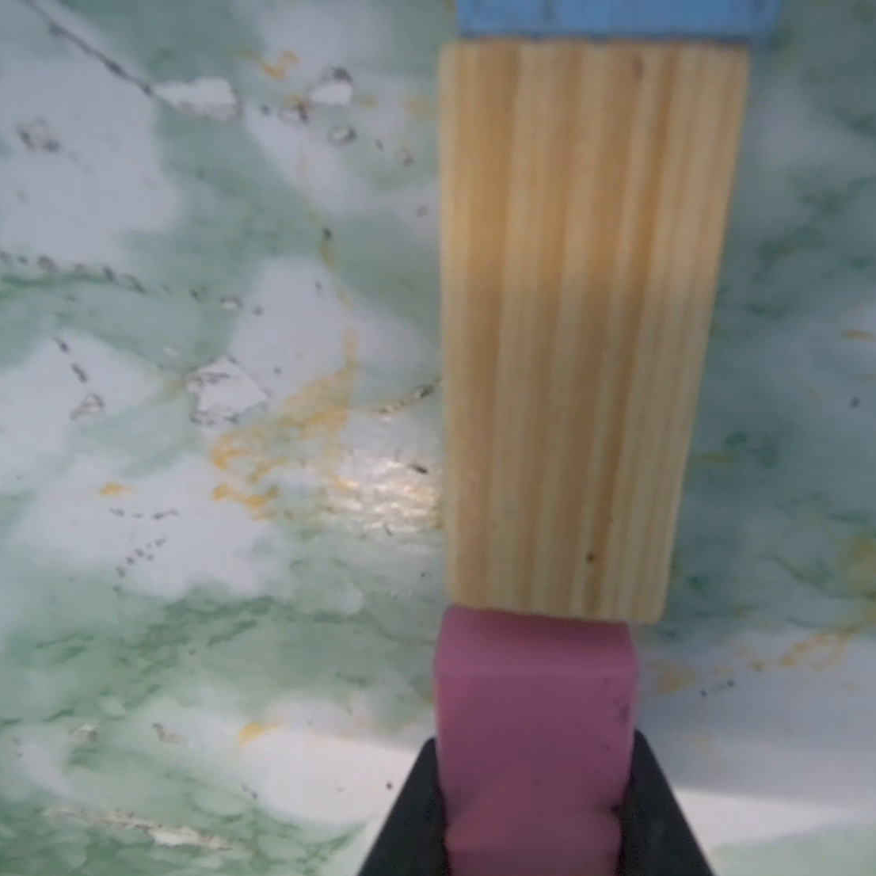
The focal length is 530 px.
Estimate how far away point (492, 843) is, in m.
0.080
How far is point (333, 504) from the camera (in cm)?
8.5
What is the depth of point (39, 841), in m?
0.126
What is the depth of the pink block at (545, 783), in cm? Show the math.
Actual size ≈ 2.7 cm
Edge pixels: (439, 777), (625, 789)
Apparent size = √((625 − 439)² + (789 − 777)²) = 186 px
Depth = focal length × actual size ÷ apparent size = 530 × 2.7 ÷ 186 = 7.7 cm
